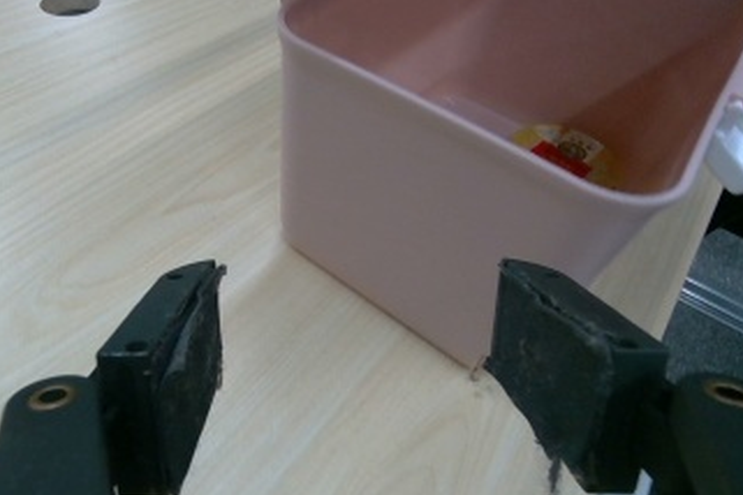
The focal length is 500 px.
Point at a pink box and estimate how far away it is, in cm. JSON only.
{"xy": [433, 65], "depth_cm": 35.3}
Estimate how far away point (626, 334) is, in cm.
7.3
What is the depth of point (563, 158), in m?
0.32
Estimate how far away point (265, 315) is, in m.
0.26
